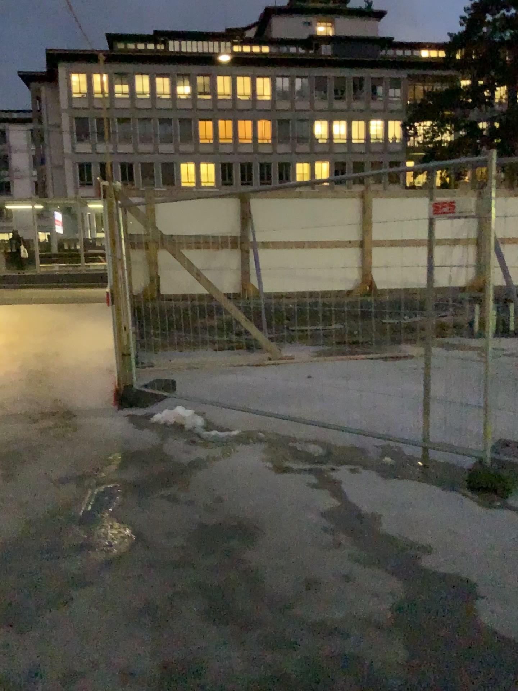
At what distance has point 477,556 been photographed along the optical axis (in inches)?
107

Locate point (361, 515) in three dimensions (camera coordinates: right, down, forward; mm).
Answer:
(571, 978, 3146)

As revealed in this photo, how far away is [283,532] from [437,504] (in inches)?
36.5

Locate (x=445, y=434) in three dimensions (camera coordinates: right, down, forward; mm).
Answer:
(1268, 654, 3867)

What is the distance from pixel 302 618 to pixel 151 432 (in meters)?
2.62

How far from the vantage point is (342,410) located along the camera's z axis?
4.70 m

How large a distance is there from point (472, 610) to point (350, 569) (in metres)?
0.54

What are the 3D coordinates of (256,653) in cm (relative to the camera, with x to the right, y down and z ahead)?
(-1, 117, 213)

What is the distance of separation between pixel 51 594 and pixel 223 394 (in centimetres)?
258

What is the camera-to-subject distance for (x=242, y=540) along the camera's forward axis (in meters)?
2.93

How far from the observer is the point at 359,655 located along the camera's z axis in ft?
6.86

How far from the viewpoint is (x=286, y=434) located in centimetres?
447

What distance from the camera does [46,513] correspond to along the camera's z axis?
3314 millimetres

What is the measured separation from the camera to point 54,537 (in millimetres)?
3025

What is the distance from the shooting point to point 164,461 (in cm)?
404

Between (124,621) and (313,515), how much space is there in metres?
1.21

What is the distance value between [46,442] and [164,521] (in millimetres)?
1799

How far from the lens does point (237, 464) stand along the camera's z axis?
3938 mm
